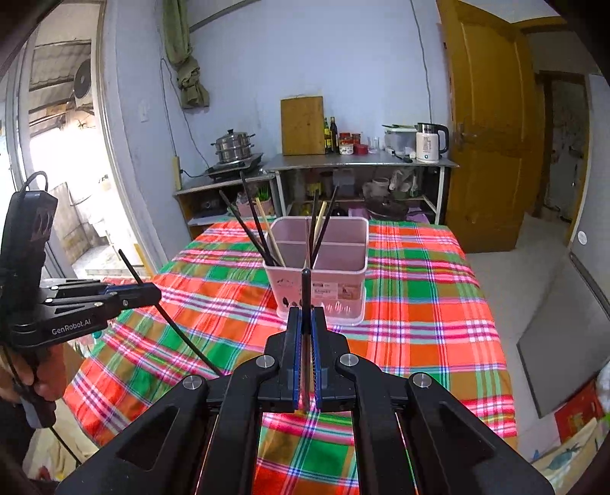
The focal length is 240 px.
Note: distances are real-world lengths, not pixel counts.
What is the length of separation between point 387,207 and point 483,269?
0.902 metres

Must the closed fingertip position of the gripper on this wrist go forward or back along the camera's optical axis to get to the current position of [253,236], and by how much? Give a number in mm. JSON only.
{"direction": "forward", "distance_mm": 203}

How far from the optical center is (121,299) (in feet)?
0.481

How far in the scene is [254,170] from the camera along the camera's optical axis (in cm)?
141.9

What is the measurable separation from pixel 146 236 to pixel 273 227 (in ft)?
4.335

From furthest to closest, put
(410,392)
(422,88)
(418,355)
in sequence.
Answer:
(422,88)
(418,355)
(410,392)

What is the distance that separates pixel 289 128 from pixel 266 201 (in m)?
0.606

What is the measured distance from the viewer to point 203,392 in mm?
61

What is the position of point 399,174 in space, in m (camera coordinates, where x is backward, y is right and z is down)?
(-1.449, 0.663, -0.560)

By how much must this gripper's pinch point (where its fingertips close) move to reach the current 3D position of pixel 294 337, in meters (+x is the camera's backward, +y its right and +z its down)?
(0.038, -0.004, -0.003)

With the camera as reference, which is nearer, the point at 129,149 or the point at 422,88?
the point at 129,149

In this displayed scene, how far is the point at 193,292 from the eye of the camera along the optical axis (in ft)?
1.507

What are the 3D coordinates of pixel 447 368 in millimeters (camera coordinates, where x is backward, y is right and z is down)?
(-249, 196, 154)

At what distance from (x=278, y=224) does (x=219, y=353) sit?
0.230 meters

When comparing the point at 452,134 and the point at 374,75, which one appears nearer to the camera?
the point at 452,134

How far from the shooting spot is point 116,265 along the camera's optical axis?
1925mm

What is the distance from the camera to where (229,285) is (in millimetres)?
464

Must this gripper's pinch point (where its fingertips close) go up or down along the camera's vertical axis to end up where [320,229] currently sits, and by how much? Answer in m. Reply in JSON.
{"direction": "up", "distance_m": 0.068}

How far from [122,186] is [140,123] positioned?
15.96 inches

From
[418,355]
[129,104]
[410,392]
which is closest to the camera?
[410,392]

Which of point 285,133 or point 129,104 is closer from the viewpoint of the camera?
point 129,104

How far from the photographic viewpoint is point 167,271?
21.30 inches

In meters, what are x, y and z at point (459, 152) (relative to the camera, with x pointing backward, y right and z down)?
(-1.136, 0.991, -0.656)

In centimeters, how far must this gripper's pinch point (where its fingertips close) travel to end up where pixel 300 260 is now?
23.1

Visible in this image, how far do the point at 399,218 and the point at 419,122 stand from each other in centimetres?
79.7

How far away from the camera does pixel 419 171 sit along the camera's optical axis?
4.869ft

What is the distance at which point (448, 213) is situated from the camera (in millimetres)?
1380
